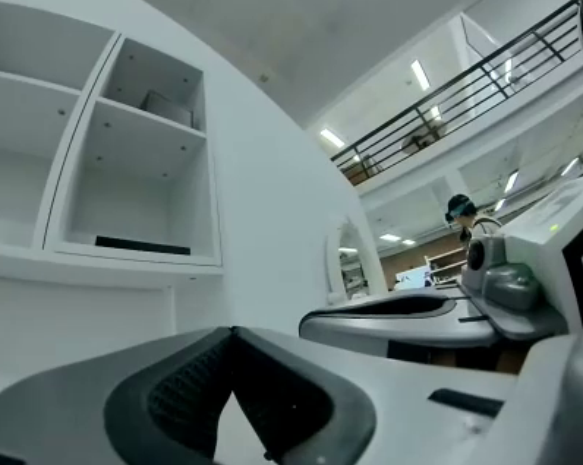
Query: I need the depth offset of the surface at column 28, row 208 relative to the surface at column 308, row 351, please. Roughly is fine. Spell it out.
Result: Two hundred nine millimetres.
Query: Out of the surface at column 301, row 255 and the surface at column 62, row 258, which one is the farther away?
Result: The surface at column 301, row 255.
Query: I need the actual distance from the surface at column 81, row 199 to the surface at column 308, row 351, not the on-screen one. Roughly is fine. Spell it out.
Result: Six hundred forty-three millimetres.
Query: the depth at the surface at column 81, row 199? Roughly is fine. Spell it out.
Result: Four hundred two millimetres.
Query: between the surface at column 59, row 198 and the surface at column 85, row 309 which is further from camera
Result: The surface at column 85, row 309.
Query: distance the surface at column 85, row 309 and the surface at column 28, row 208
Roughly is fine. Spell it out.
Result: Two hundred ninety-three millimetres.
